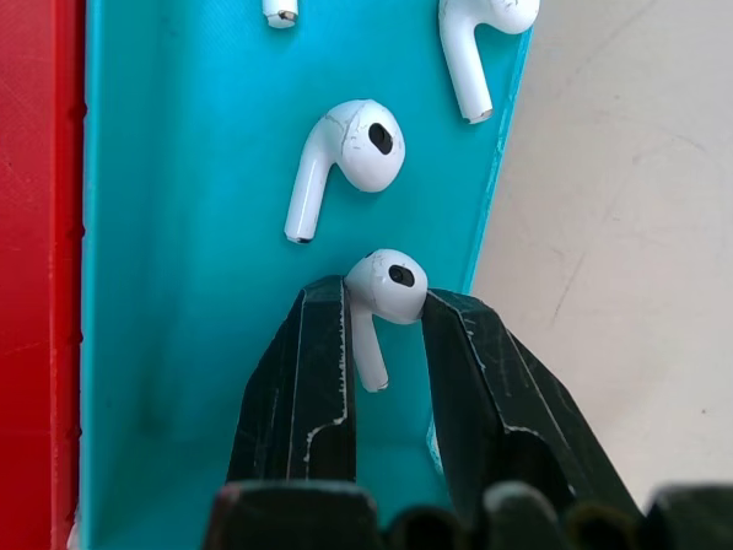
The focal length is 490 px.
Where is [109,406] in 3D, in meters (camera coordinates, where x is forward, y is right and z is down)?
(0.081, -0.044, 0.022)

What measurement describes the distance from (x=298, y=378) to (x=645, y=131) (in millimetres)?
102

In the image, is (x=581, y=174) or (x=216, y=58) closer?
(x=216, y=58)

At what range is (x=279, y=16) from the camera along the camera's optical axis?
0.085 metres

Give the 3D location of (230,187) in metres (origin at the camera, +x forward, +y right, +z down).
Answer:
(0.095, -0.027, -0.017)

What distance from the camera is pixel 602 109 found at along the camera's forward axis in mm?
111

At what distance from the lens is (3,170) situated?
0.085 meters

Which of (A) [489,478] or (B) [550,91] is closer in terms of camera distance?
(A) [489,478]

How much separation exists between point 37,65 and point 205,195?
0.035 metres

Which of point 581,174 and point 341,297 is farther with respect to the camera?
point 581,174

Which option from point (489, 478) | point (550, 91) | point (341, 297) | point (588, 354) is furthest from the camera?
point (588, 354)

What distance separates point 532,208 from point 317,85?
57mm

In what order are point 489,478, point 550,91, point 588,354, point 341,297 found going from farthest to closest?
1. point 588,354
2. point 550,91
3. point 341,297
4. point 489,478

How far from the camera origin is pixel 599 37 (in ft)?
0.348

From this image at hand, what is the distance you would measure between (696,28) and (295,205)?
0.099 metres

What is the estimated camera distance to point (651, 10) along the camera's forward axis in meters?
0.107

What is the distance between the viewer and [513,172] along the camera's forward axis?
0.365 ft

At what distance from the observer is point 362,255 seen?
0.106m

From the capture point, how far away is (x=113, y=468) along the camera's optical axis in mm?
87

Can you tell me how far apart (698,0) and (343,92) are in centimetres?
8.3

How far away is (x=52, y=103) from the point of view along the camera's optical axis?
61 millimetres

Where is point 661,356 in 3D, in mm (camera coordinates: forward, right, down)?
(137, 82, 23)

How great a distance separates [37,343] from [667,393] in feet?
0.527
